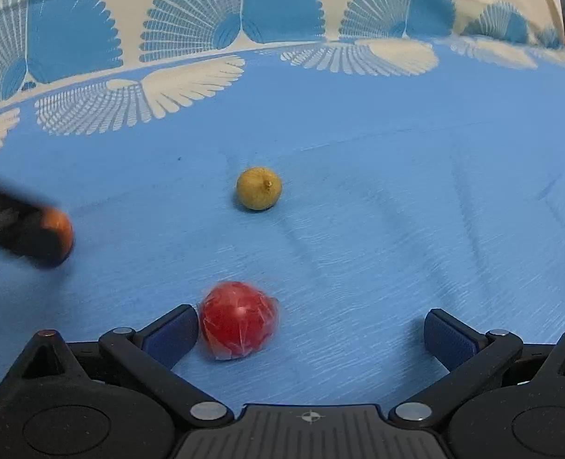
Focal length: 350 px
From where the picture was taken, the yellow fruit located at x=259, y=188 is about 19.7 centimeters away.
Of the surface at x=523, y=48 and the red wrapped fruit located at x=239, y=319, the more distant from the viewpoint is the surface at x=523, y=48.
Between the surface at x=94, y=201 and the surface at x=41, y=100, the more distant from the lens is the surface at x=41, y=100.
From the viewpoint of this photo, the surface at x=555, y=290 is 14.3 centimeters away.
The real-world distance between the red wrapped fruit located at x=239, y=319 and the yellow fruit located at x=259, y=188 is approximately 9.1 centimeters.
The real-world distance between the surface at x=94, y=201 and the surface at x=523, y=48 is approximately 85.2 centimeters.
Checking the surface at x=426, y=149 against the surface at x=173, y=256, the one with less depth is the surface at x=173, y=256.
